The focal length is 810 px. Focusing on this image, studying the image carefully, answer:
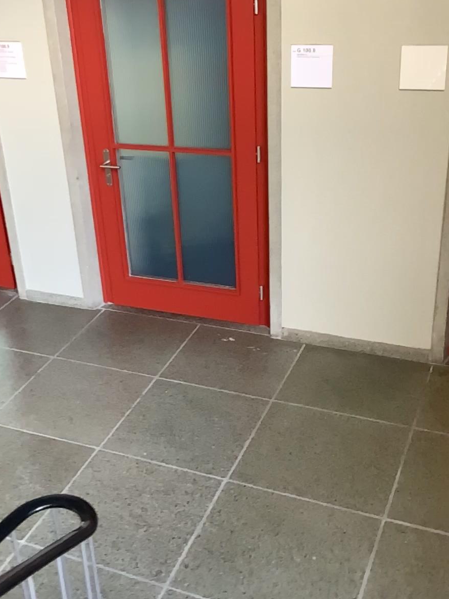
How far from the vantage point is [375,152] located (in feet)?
13.9

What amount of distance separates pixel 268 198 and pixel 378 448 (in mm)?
1485

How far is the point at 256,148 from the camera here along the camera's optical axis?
176 inches

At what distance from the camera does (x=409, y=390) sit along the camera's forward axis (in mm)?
4396

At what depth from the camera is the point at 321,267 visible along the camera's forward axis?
183 inches

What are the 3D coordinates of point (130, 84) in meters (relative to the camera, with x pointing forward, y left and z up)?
(4.69, 0.55, 1.25)

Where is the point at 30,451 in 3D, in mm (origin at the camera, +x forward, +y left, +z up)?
(4029, 974, -764)

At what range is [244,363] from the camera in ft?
15.4

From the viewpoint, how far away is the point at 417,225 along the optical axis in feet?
14.2

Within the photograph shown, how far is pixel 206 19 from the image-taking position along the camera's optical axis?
4314 millimetres

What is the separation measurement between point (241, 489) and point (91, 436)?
861mm

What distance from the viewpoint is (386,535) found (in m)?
3.45

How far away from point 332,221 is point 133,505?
1.88m

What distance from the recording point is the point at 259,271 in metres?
4.82

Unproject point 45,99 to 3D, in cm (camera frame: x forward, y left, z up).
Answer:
(478, 106, 119)
